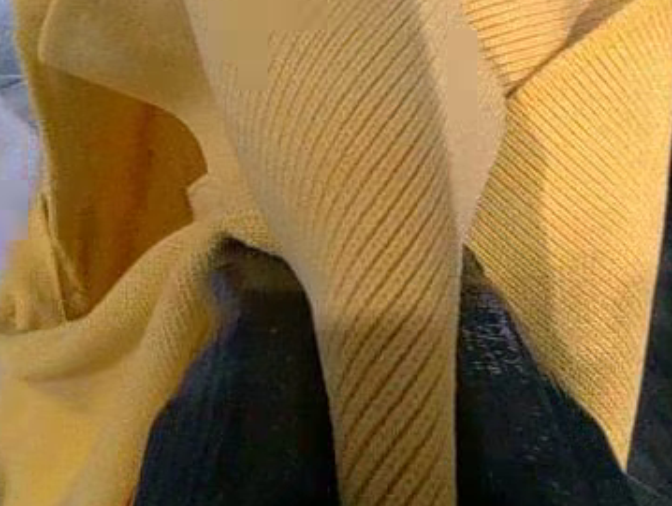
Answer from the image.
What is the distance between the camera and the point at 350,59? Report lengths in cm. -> Around 6.5 cm.
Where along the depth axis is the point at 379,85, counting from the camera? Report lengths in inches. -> Around 2.6 in.
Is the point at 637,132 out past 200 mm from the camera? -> no
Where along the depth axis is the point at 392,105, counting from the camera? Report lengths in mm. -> Estimated at 65 mm.
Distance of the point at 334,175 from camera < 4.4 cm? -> no
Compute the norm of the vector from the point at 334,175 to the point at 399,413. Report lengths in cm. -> That's roughly 2.0 cm.
